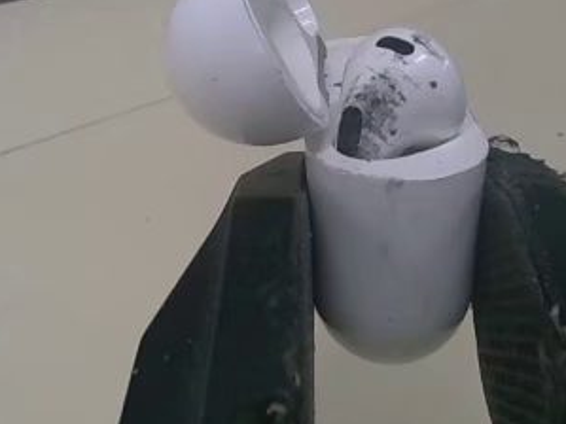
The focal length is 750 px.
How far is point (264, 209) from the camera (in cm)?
7.5
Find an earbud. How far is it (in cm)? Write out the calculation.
Pixel: (400, 105)
Edge pixels: (339, 94), (464, 94)
Size in pixels = 464 − 339 = 125 px
Physical size ≈ 1.3 cm
Depth = focal length × physical size / size in pixels = 750 × 1.3 / 125 = 7.8 cm
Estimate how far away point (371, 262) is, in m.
0.077
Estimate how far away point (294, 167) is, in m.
0.083
